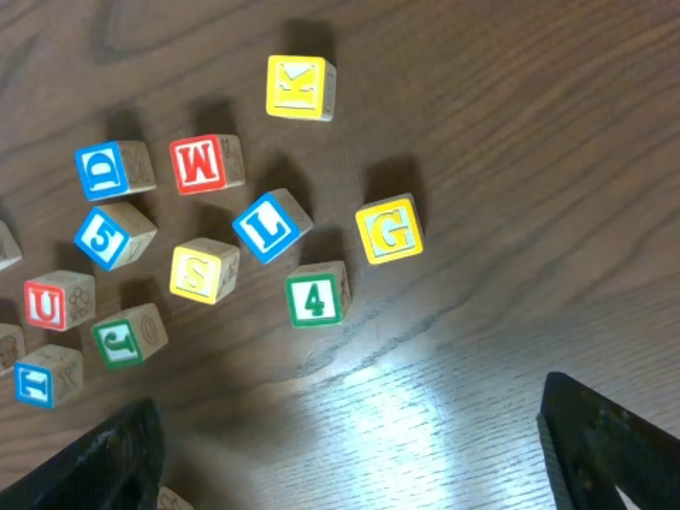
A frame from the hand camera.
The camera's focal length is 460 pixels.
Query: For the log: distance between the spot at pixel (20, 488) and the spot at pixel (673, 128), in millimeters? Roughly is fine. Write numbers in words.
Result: Two hundred ninety-one millimetres
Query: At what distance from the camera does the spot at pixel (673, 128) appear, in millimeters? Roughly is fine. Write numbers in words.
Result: Two hundred thirty-four millimetres
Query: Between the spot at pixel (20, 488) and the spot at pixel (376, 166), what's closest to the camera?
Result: The spot at pixel (20, 488)
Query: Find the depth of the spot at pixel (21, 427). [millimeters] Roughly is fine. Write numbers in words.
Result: Three hundred sixty-six millimetres
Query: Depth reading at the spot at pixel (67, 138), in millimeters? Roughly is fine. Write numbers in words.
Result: Three hundred millimetres
